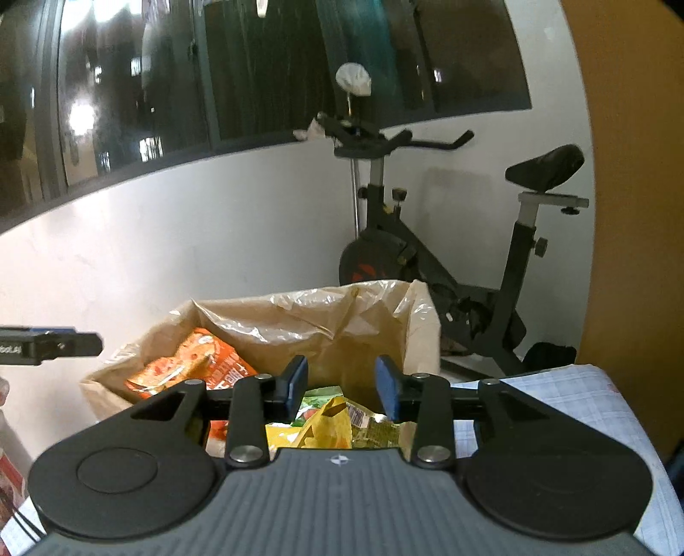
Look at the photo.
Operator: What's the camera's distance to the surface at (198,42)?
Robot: 102.4 centimeters
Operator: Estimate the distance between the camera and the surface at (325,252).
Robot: 152.2 centimeters
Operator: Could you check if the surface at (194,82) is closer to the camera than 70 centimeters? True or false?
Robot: false
